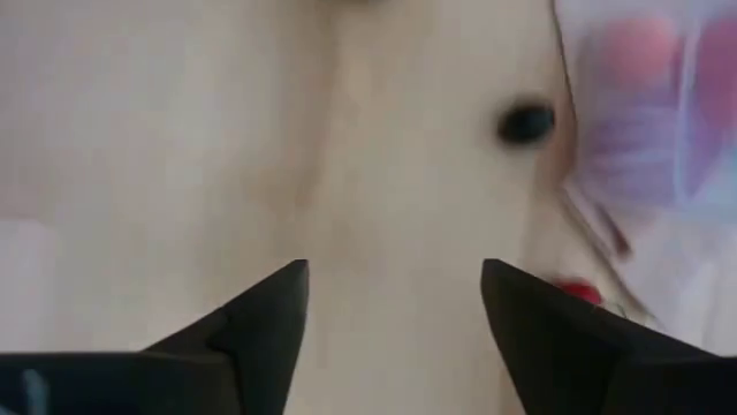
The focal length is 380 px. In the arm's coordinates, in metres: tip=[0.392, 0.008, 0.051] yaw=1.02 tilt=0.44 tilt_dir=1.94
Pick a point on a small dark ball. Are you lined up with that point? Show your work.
Small dark ball: pixel (527, 119)
Where the gripper would land: (358, 253)
Offset right in the image ≈ 0.073 m
Offset up in the image ≈ 0.058 m
Image right, in the arm's axes = (cos(yaw), sin(yaw)) = (cos(1.02), sin(1.02)) = (0.523, 0.852)
Image up, in the arm's axes = (-sin(yaw), cos(yaw)) = (-0.852, 0.523)
Move = offset right × image right + offset up × image up = 0.073 × (0.523, 0.852) + 0.058 × (-0.852, 0.523) = (-0.011, 0.093) m
Target = tip + move = (0.392, 0.008) + (-0.011, 0.093) = (0.381, 0.101) m
Distance to move = √((-0.011)² + 0.093²) = 0.094 m
Lined up (within 0.02 m)? 0.094 ≥ 0.02, so no
